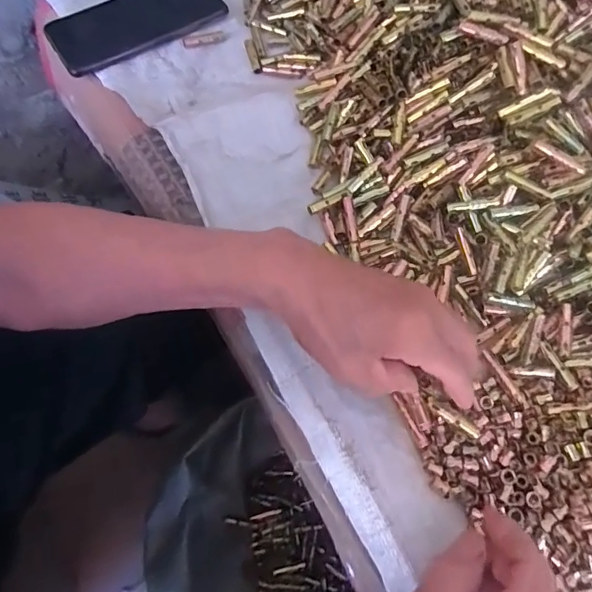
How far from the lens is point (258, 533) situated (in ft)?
2.109

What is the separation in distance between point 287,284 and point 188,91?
0.255m

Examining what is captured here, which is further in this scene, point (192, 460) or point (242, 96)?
point (192, 460)

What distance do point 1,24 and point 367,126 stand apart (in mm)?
464

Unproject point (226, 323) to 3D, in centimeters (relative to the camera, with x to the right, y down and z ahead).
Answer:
(-4.9, 1.8, 36.0)

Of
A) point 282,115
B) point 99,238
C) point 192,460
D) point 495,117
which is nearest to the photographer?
point 99,238

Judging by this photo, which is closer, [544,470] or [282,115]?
[544,470]

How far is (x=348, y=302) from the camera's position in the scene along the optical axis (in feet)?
0.911

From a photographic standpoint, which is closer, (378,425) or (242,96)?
(378,425)

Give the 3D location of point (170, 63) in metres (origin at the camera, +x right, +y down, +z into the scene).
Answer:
(-0.121, -0.227, 0.453)

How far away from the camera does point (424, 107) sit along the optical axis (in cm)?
37.6

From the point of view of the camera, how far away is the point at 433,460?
1.089 ft

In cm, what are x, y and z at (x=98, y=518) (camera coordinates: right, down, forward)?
(-25.8, 28.8, 70.4)

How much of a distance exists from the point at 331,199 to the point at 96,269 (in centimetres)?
18.1

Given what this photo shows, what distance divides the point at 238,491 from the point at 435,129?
0.487 metres

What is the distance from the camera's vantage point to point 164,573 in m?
0.558

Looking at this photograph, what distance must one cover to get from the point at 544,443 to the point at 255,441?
393 millimetres

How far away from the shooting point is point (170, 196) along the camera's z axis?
40.2cm

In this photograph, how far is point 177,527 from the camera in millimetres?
575

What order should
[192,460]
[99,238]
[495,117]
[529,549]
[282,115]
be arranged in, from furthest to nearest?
[192,460], [282,115], [495,117], [99,238], [529,549]

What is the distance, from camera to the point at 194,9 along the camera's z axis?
0.465 metres

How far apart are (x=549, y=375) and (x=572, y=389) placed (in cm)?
1.6

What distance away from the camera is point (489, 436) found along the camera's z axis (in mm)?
335
